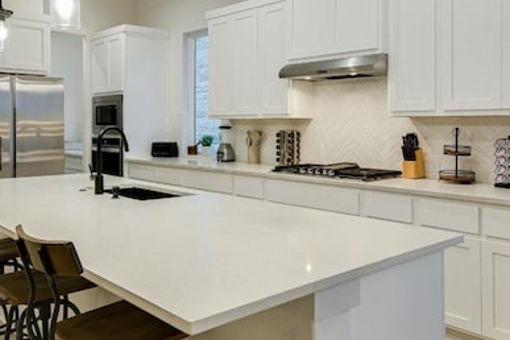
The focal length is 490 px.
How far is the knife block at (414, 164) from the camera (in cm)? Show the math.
Edges: (418, 148), (418, 179)
Physical span ≈ 21.4 cm
Span in pixels = 179 − 148 = 31 px
Distance = focal length × physical span ÷ span in pixels = 490 × 21.4 ÷ 31 = 338.3 cm
